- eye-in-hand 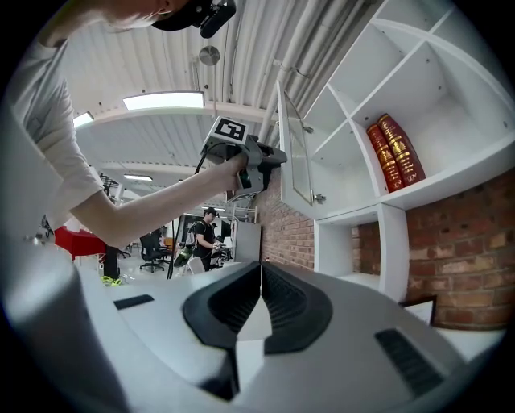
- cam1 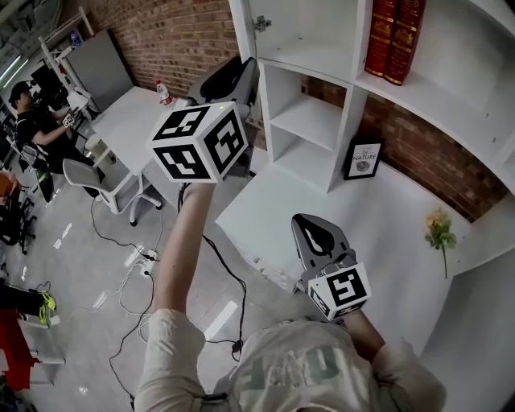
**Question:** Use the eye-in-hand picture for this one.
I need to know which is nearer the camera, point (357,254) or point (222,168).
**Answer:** Point (222,168).

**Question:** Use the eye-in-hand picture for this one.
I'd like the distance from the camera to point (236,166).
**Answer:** ~228 mm.

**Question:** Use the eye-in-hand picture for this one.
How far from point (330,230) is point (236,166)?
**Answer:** ~480 mm.

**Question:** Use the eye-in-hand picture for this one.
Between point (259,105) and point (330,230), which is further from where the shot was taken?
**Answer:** Point (259,105).

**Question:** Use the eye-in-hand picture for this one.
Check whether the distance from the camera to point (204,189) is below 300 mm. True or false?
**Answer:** True.

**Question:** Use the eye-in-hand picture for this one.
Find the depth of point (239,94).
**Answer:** ~1301 mm.

